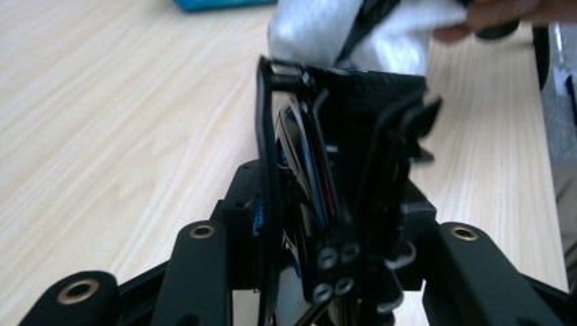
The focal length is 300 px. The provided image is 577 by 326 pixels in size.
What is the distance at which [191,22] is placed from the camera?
0.30 m

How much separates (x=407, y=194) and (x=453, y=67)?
223 millimetres

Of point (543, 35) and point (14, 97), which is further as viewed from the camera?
point (543, 35)

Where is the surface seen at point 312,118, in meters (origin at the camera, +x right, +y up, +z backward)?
(0.006, 0.011, -0.073)

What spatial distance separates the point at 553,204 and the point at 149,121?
269 millimetres

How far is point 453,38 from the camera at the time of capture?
0.18 m

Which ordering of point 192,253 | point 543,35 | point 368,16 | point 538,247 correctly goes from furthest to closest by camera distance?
point 543,35, point 538,247, point 368,16, point 192,253

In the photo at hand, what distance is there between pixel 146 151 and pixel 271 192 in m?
0.16

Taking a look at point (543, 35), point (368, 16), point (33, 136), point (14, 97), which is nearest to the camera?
point (368, 16)

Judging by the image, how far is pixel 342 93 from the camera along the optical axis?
0.07 metres

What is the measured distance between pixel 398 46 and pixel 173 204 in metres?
0.15

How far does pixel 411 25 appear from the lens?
0.12 meters

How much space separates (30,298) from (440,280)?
0.19 meters

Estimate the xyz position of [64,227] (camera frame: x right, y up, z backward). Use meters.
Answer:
(-0.131, -0.039, -0.172)

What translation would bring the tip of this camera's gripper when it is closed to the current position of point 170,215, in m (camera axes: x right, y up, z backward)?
(-0.080, -0.025, -0.062)

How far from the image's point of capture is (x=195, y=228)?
2.84 inches

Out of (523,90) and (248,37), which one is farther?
(248,37)

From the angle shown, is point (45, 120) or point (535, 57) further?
point (535, 57)

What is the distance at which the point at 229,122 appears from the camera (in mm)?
217

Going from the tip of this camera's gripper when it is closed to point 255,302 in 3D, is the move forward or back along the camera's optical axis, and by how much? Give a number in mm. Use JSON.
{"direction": "forward", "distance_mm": 31}

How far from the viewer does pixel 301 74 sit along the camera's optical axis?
7.8 centimetres

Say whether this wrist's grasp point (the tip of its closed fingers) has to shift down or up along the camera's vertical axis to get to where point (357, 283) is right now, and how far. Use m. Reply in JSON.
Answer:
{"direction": "down", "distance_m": 0.022}

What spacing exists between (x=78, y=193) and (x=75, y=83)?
0.386ft

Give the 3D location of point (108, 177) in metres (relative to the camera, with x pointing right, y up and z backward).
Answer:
(-0.117, -0.010, -0.192)

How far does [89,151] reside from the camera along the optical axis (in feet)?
0.67

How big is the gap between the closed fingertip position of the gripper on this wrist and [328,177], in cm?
4.4

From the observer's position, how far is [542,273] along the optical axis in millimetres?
148
